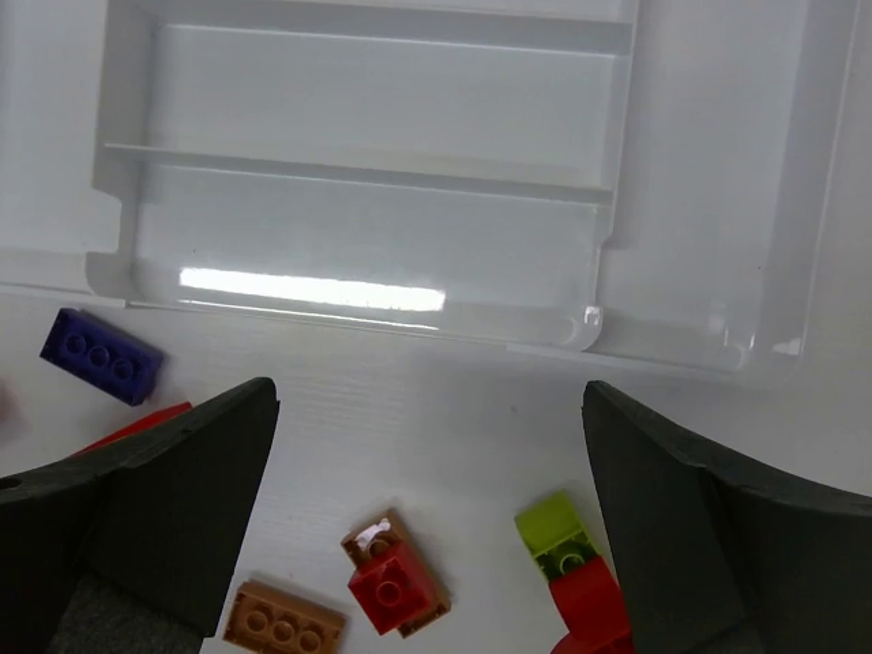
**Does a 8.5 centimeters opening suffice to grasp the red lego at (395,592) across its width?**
yes

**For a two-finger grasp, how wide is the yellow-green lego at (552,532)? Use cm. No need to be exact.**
It measures about 3 centimeters.

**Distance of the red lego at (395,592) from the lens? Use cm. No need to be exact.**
28 centimeters or so.

